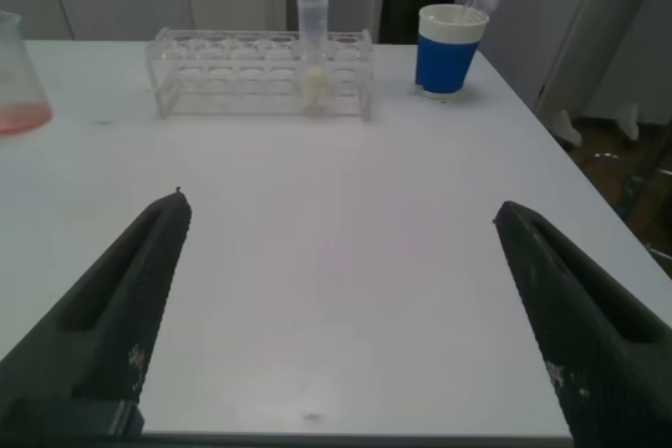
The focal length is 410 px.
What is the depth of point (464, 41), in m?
0.445
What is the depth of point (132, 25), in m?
1.276
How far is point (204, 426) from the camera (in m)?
0.212
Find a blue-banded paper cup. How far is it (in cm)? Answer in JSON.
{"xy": [452, 29], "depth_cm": 43.7}
